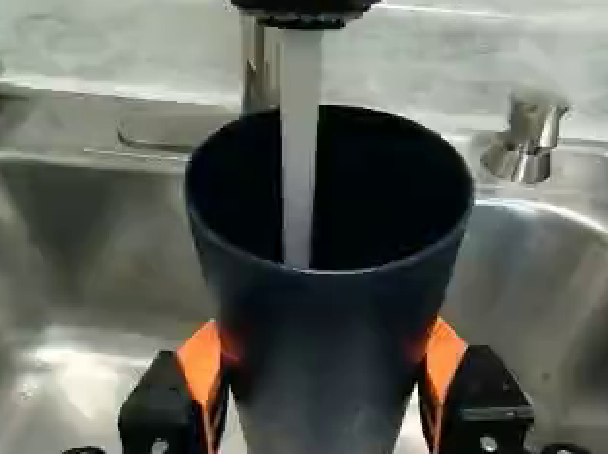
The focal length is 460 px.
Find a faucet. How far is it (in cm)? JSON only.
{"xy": [519, 156], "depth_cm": 35.9}
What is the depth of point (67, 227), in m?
0.393
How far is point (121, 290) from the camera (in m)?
0.427
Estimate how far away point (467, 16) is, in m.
0.383
